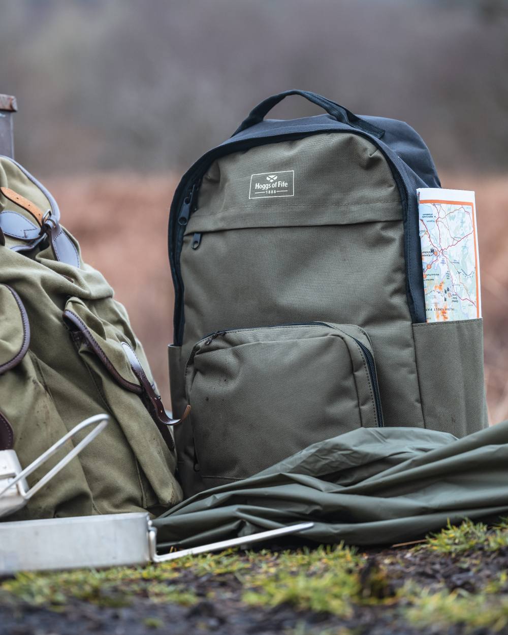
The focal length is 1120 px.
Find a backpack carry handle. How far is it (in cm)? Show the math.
Position in the image: (316, 100)
Endpoints: (254, 108), (383, 131)
Apparent size = √((383 − 254)² + (131 − 108)²) = 131 px
Physical size ≈ 16.6 cm
Depth = focal length × physical size ÷ apparent size = 1120 × 16.6 ÷ 131 = 141.9 cm
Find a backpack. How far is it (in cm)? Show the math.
Position in the image: (309, 296)
Endpoints: (299, 449), (318, 96)
Apparent size = √((318 − 299)² + (449 − 96)²) = 354 px
Physical size ≈ 41.7 cm
Depth = focal length × physical size ÷ apparent size = 1120 × 41.7 ÷ 354 = 131.9 cm
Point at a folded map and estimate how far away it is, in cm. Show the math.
Position in the image: (449, 254)
Endpoints: (444, 190), (455, 319)
Apparent size = √((455 − 444)² + (319 − 190)²) = 129 px
Physical size ≈ 15.5 cm
Depth = focal length × physical size ÷ apparent size = 1120 × 15.5 ÷ 129 = 134.6 cm
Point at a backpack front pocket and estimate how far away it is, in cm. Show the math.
Position in the image: (277, 394)
Endpoints: (193, 424), (372, 358)
Apparent size = √((372 − 193)² + (424 − 358)²) = 191 px
Physical size ≈ 21.6 cm
Depth = focal length × physical size ÷ apparent size = 1120 × 21.6 ÷ 191 = 126.7 cm
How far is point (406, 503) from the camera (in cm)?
110.3
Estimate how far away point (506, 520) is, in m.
1.094
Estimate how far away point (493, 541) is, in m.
1.039
